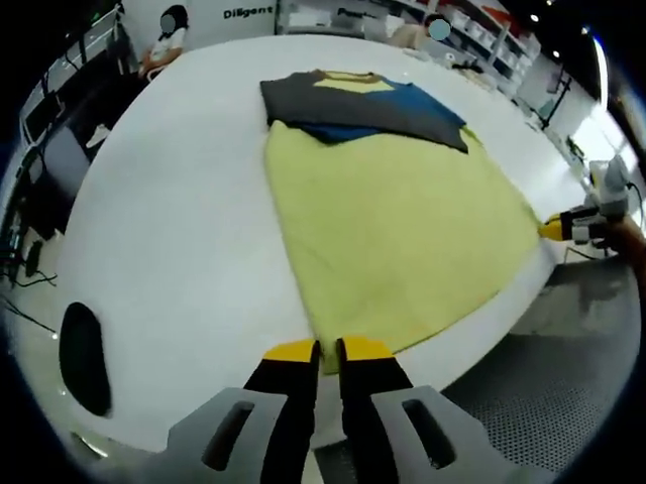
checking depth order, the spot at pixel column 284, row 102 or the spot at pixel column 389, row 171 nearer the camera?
The spot at pixel column 389, row 171.
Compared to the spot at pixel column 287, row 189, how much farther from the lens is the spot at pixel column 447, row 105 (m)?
Roughly 0.176 meters.
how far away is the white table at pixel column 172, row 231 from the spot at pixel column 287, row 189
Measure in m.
Roughly 0.104 meters.
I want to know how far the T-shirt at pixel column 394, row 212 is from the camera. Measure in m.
Roughly 0.174 meters.
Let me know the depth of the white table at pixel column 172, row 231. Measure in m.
Roughly 0.141 meters.
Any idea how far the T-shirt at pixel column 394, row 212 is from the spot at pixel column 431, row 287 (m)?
Roughly 0.070 meters.
